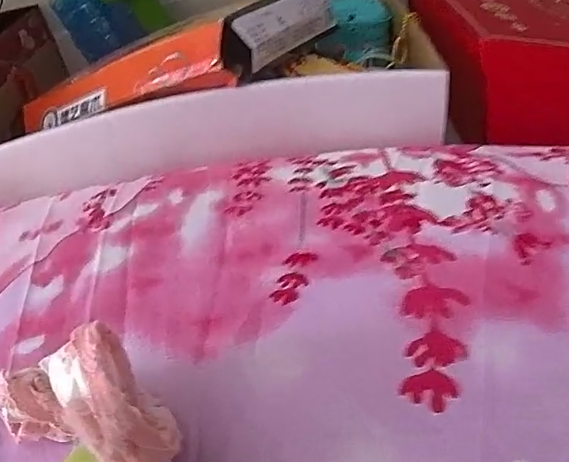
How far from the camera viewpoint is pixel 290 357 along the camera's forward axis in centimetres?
19.6

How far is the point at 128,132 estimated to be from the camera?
1.052 feet

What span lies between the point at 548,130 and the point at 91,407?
1.226 feet

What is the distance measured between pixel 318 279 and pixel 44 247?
0.172 metres

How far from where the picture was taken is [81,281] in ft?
0.812

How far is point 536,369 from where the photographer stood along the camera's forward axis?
177 millimetres

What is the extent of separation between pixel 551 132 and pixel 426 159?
147 mm

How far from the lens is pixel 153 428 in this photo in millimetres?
135

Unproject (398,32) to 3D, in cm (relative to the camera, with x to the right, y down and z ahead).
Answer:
(10.9, -20.3, 45.0)

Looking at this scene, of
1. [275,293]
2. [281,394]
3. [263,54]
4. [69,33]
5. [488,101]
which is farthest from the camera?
[69,33]

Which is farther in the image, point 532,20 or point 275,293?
point 532,20

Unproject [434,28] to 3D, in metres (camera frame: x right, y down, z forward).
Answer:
(0.144, -0.210, 0.442)

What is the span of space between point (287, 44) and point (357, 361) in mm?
248

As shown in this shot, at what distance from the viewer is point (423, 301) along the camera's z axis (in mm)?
209

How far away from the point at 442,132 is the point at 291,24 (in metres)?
0.135

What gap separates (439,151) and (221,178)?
0.136 metres

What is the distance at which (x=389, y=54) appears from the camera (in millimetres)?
441

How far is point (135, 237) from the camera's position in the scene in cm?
26.6

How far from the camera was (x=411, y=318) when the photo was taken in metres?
0.203

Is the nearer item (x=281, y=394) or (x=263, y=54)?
(x=281, y=394)

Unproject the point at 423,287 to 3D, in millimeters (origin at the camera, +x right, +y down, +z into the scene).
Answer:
(63, 24, 214)

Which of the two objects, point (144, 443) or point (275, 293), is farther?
point (275, 293)

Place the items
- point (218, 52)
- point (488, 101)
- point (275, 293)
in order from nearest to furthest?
point (275, 293), point (218, 52), point (488, 101)
